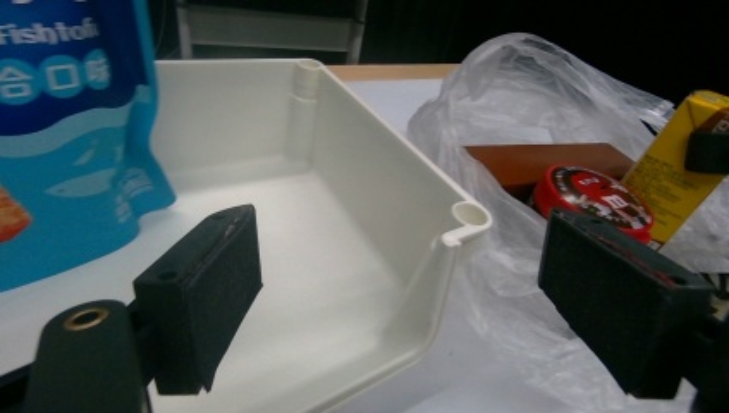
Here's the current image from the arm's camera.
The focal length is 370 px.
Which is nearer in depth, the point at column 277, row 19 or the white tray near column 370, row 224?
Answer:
the white tray near column 370, row 224
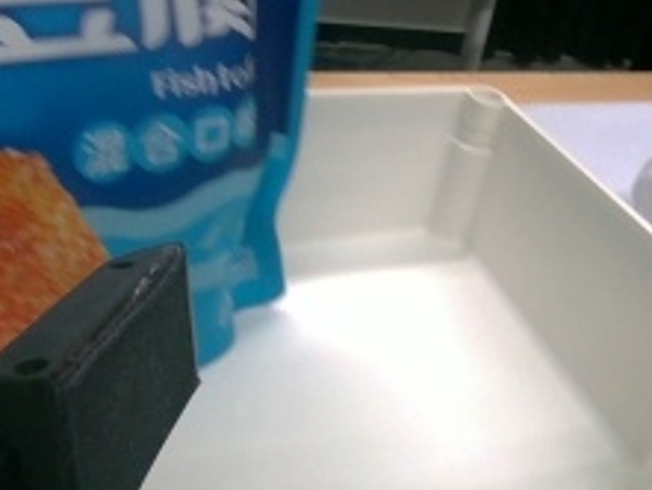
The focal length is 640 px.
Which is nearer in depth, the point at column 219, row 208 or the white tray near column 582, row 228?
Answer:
the point at column 219, row 208
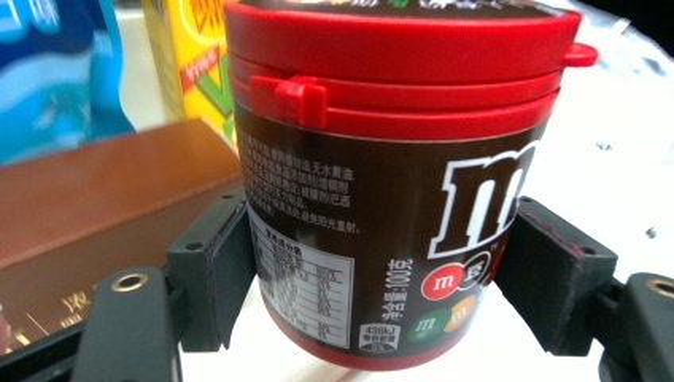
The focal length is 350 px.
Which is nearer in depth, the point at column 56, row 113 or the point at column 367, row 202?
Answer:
the point at column 367, row 202
